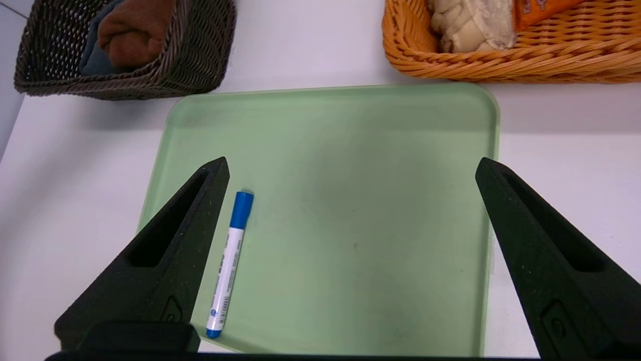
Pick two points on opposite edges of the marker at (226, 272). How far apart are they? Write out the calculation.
Physical size ≈ 14.6 cm
Edges: (212, 337), (245, 192)
Size in pixels = √((245 - 212)² + (337 - 192)²) = 149 px
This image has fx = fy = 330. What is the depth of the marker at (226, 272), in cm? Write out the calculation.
Distance from the camera = focal length · physical size / size in pixels = 330 · 14.6 / 149 = 32.3 cm
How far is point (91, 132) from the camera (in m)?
0.51
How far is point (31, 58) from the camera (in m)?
0.44
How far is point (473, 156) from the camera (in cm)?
28.3
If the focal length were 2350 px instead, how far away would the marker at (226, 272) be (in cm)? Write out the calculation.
Distance from the camera = focal length · physical size / size in pixels = 2350 · 14.6 / 149 = 230.3 cm
